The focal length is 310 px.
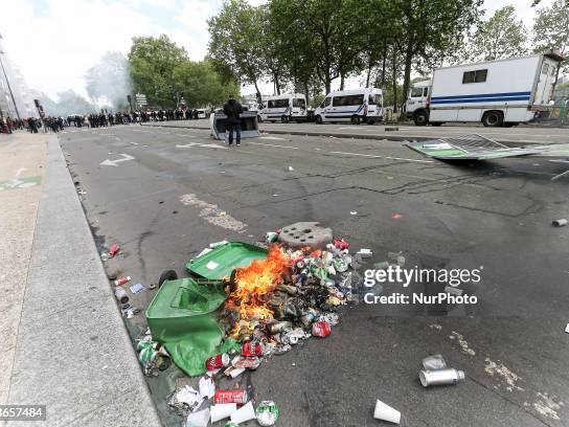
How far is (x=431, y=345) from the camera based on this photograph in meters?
2.02

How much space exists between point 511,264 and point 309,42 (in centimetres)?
3642

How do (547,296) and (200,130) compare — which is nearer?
(547,296)

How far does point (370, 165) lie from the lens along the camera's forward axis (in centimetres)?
771

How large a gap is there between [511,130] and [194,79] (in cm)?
6590

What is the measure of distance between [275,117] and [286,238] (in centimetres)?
3266

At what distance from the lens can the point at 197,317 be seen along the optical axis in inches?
81.6

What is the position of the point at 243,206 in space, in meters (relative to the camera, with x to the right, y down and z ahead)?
(-0.67, -0.11, 5.07)

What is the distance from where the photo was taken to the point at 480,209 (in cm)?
434

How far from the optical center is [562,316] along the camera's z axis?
7.18 ft

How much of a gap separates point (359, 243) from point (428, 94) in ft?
69.0

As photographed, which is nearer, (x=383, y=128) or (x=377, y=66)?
(x=383, y=128)

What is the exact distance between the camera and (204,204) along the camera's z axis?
210 inches

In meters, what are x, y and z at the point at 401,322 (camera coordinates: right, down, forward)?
(0.86, 0.81, 2.27)

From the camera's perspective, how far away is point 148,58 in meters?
72.8

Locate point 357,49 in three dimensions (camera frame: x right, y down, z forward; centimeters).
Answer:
(795, -1789, 3371)

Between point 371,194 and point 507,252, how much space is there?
2.46 meters

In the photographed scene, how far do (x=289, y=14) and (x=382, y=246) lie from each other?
3539cm

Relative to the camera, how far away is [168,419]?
166cm

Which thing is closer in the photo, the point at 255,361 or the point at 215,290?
the point at 255,361

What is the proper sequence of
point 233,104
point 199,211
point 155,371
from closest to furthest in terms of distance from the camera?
point 155,371, point 199,211, point 233,104

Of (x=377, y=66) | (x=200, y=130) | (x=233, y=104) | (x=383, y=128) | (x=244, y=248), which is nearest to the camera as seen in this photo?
(x=244, y=248)

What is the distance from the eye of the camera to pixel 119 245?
400 cm
